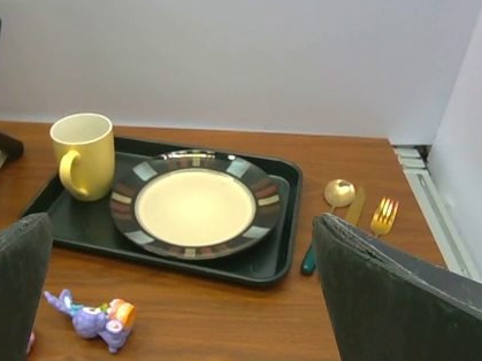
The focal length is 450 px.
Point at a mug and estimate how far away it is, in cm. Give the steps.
Position in the image: (83, 138)
Edge pixels: (79, 114), (88, 200)
Apparent size = √((88 - 79)² + (200 - 114)²) = 86 px
Physical size ≈ 11.7 cm
Distance from the camera = focal length · physical size / apparent size = 450 · 11.7 / 86 = 61.2 cm
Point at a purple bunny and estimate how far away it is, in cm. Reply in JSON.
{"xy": [108, 322], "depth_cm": 42.8}
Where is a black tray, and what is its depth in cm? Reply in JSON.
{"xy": [83, 224], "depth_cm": 59.1}
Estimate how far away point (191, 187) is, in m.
0.632
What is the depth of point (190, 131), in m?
0.781
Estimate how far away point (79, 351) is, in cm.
44.4
